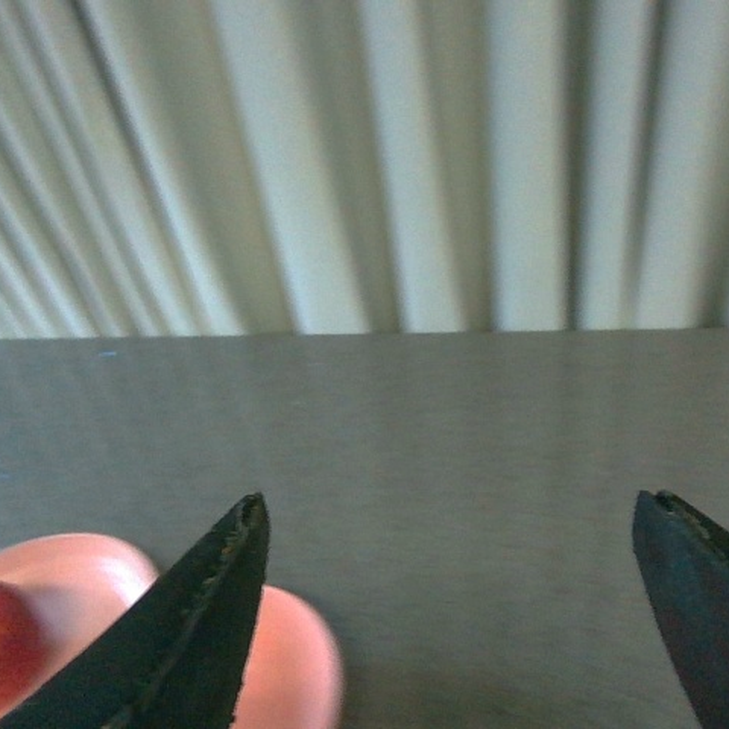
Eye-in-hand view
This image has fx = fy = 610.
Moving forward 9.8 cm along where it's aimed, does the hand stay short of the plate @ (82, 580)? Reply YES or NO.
YES
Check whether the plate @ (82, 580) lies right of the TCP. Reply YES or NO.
NO
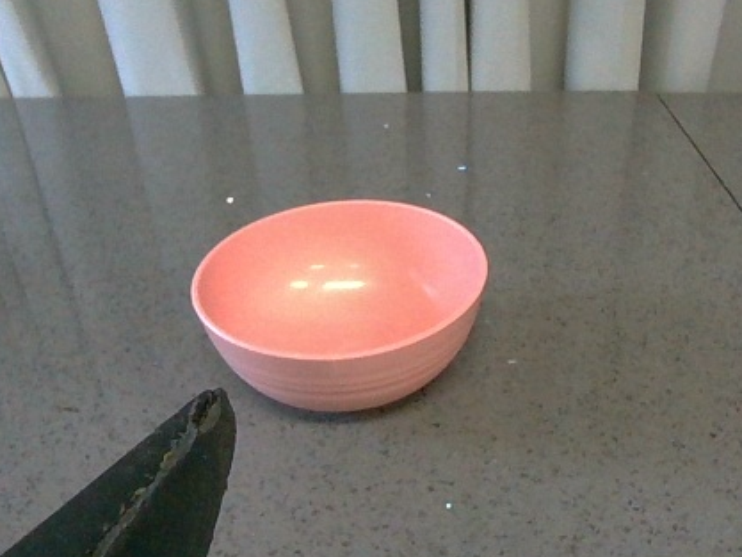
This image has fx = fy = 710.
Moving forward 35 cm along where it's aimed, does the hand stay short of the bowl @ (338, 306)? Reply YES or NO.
NO
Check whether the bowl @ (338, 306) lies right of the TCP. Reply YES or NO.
NO
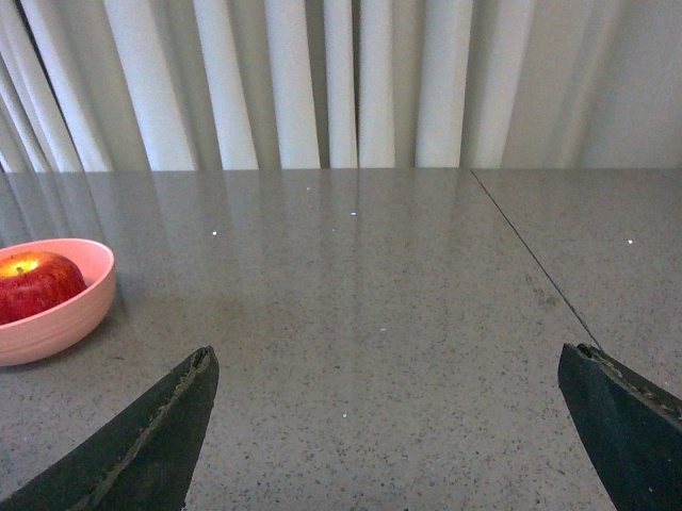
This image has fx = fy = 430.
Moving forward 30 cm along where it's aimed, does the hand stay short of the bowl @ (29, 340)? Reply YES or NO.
NO
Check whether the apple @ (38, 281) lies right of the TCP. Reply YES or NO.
NO
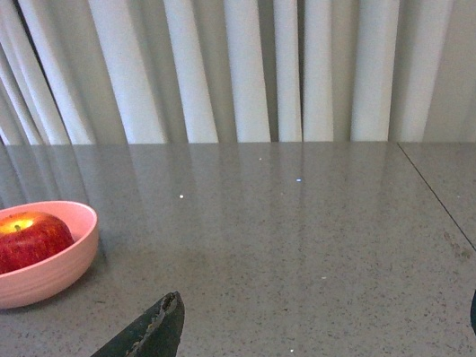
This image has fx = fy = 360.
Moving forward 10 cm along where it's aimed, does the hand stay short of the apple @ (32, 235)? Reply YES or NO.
YES
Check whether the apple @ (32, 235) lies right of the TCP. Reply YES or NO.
NO
